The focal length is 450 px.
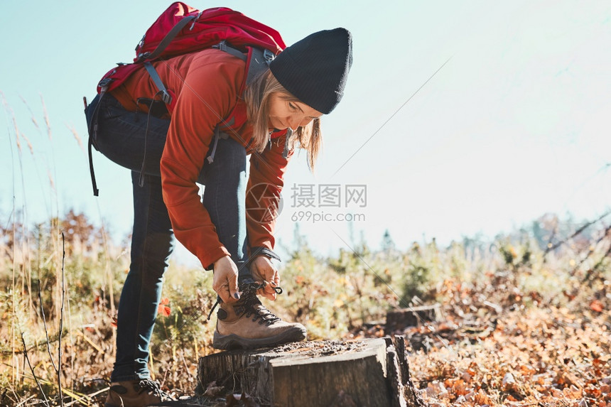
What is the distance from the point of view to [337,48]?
6.02 feet

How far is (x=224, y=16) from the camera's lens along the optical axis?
1.88 metres

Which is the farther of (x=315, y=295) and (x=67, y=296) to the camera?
(x=315, y=295)

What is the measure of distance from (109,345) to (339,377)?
215 cm

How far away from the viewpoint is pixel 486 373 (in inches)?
88.9

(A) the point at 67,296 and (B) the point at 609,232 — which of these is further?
(B) the point at 609,232

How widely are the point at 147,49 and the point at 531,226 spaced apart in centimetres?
7164

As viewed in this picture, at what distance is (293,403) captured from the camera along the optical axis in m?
1.23

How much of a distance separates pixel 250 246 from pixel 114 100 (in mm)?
876

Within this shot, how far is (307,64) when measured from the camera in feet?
5.83

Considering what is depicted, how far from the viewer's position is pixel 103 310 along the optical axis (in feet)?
11.4

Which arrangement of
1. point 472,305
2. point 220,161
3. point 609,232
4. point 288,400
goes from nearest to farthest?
point 288,400
point 220,161
point 609,232
point 472,305

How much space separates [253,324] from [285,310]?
2.53 meters

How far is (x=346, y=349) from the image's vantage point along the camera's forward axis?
1.45 m

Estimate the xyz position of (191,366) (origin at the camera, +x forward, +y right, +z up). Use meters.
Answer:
(2.64, -0.67, -0.96)

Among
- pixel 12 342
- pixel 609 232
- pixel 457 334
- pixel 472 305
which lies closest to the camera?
pixel 12 342

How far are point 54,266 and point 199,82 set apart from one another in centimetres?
281

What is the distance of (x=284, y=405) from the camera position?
1.23 metres

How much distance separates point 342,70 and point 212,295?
5.74 ft

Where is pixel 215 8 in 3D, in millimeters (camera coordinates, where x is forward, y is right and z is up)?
(1921, -383, 830)

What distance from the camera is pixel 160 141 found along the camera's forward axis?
184 centimetres

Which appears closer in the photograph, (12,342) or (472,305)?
(12,342)

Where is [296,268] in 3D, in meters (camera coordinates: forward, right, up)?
(4.41, -0.09, -0.64)
